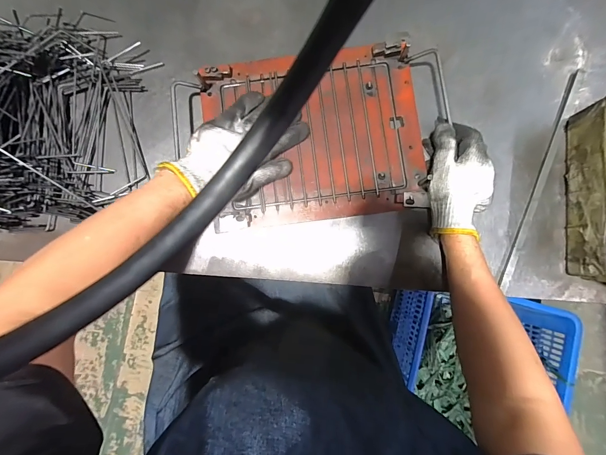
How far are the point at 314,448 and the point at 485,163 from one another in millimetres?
344

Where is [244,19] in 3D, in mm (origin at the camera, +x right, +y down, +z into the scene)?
(-91, -321, 467)

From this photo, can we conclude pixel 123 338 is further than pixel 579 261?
Yes

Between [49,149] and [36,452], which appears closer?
[36,452]

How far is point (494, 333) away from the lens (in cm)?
32.2

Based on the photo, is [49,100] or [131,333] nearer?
[49,100]

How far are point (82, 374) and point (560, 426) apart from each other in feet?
4.528

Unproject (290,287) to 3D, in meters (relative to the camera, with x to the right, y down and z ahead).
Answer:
(-0.025, 0.124, 0.626)

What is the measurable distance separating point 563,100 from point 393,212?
11.51 inches

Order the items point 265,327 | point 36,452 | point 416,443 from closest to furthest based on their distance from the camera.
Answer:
1. point 36,452
2. point 416,443
3. point 265,327

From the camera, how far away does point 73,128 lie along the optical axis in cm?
44.6

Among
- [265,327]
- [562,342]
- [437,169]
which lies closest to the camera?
[437,169]

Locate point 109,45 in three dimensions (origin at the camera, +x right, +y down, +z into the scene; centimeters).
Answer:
(-29.7, -27.9, 46.7)

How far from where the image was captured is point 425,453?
0.236 m

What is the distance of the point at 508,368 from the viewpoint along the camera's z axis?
0.302 m

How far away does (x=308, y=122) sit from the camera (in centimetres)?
43.1

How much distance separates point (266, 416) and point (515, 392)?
23.8 cm

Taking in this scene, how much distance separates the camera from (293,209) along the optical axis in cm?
42.5

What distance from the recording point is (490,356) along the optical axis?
0.318 m

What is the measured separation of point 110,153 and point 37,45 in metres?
0.167

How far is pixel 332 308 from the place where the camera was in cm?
55.5

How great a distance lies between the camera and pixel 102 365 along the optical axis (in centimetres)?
112.7

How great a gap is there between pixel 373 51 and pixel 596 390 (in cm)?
135.1
